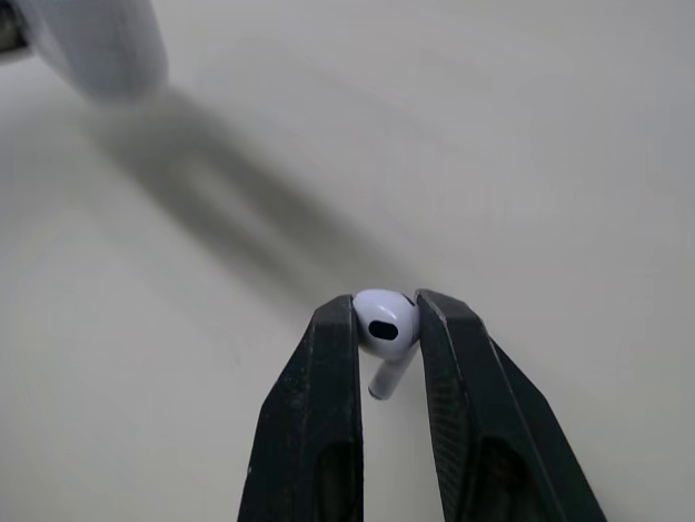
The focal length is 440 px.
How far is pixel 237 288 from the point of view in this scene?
0.203m

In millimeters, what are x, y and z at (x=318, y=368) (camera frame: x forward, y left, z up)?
(71, 5, -18)

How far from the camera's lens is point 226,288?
0.668 ft

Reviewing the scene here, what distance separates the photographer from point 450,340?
0.246 feet

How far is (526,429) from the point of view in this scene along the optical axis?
0.202ft

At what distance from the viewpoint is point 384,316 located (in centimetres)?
9.2

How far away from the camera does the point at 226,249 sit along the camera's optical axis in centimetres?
21.6

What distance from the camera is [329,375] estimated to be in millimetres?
69

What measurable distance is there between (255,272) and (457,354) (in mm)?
150

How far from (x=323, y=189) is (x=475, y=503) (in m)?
0.186

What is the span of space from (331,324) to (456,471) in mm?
32

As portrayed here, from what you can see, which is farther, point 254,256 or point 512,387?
point 254,256

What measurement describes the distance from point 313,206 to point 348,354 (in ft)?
0.526

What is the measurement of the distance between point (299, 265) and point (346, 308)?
0.122 m

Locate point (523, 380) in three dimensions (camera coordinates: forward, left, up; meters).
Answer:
(0.068, -0.028, -0.019)

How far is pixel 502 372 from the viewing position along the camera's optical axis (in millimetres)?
69

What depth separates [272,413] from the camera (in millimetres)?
65

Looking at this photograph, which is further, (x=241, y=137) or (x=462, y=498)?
(x=241, y=137)

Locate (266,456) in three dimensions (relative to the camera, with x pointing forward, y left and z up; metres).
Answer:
(0.061, 0.011, -0.028)
